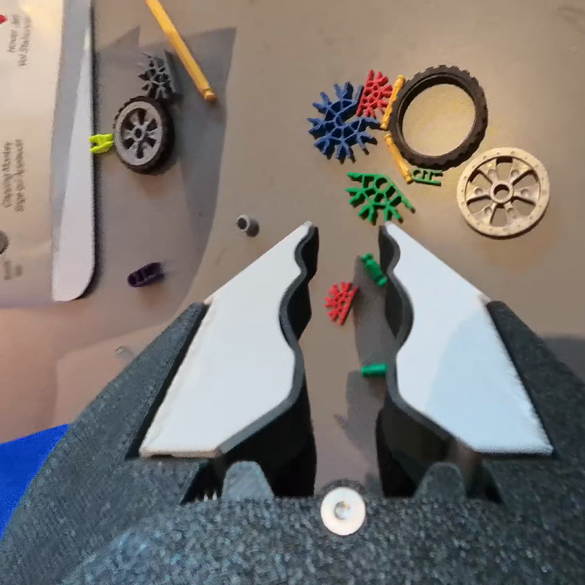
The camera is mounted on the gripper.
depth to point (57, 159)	8.7 inches
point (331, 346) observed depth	8.1 inches
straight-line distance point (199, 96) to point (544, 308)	8.7 inches
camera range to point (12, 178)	6.3 inches
